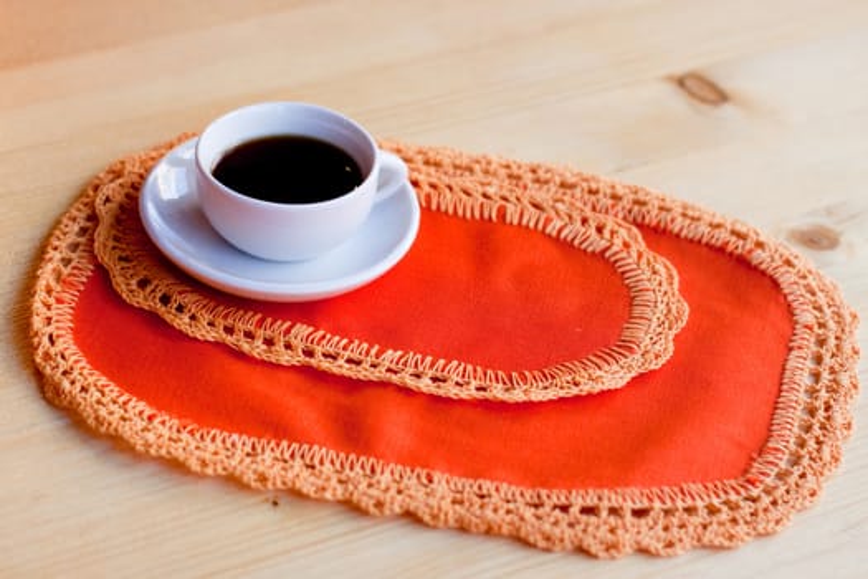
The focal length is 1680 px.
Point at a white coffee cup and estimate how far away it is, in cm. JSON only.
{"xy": [291, 217], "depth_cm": 74.2}
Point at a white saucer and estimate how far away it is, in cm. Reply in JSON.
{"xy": [265, 275], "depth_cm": 76.5}
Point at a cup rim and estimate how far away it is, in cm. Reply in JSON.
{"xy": [276, 204], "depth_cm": 74.3}
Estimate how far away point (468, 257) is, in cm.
80.9
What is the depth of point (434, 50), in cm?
96.3
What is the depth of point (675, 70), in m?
0.966
